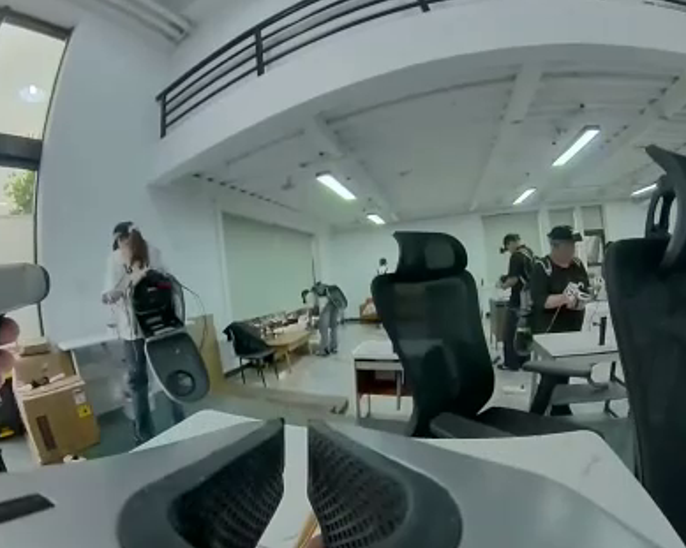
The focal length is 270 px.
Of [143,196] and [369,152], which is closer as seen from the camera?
[143,196]

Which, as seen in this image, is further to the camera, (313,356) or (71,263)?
(313,356)

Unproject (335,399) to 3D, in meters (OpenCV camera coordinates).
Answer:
(-0.046, 1.243, 2.482)

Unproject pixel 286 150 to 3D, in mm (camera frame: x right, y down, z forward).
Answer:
(-625, -1456, 2931)

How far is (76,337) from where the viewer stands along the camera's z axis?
1609mm

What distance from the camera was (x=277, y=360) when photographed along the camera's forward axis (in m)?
3.66

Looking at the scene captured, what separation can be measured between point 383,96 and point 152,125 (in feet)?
8.81

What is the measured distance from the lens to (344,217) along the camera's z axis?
6079mm

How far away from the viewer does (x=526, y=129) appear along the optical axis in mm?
2713

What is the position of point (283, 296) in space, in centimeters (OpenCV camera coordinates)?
(-116.0, 44.2, 504.5)

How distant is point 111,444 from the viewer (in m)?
1.22

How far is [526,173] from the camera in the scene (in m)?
4.12

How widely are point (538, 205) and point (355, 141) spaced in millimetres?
5215

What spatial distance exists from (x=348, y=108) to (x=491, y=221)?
5127 millimetres

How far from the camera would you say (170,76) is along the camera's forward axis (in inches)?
107.58

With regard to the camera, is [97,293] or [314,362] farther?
[314,362]

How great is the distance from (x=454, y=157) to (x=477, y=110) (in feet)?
3.88

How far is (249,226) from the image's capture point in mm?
4344

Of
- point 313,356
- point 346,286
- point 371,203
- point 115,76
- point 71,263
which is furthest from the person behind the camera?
point 346,286

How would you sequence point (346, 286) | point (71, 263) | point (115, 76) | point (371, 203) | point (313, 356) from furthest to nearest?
point (346, 286) → point (371, 203) → point (313, 356) → point (115, 76) → point (71, 263)

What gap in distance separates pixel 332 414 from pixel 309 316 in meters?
3.47

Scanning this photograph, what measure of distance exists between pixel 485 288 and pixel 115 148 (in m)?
7.26

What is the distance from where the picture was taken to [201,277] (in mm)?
3147
